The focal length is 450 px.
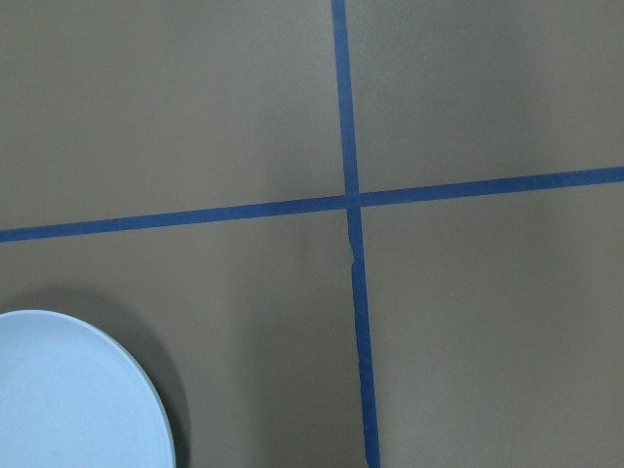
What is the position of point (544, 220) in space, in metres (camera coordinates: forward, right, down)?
(0.302, 0.155, -0.008)

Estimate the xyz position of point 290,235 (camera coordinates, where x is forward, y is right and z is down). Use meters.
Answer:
(0.332, -0.017, 0.002)

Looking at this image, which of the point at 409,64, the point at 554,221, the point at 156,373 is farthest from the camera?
the point at 156,373

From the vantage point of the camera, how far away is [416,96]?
32.2 cm

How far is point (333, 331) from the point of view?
32.2 cm

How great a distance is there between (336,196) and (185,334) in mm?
155

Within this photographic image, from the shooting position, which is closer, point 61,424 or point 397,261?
point 397,261

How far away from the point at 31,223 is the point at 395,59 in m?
0.319

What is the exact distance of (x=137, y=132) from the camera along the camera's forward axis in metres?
0.360

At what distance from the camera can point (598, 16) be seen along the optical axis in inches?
11.97

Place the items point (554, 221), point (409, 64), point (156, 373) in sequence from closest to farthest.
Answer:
point (554, 221), point (409, 64), point (156, 373)

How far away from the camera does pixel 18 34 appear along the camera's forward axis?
15.24 inches

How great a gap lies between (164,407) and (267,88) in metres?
0.255

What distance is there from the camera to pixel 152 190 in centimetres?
35.5

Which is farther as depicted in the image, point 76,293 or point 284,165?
point 76,293

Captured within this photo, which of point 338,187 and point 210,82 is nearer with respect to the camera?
point 338,187

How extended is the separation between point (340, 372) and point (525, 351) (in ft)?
0.408

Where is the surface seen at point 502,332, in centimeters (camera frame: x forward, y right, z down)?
(30.2, 12.7, 6.7)

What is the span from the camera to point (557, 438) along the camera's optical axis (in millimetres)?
292

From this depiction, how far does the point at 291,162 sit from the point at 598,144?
209 mm

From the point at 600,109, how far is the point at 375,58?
0.510ft

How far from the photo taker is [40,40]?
38.2 cm

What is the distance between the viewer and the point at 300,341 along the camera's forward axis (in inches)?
12.83
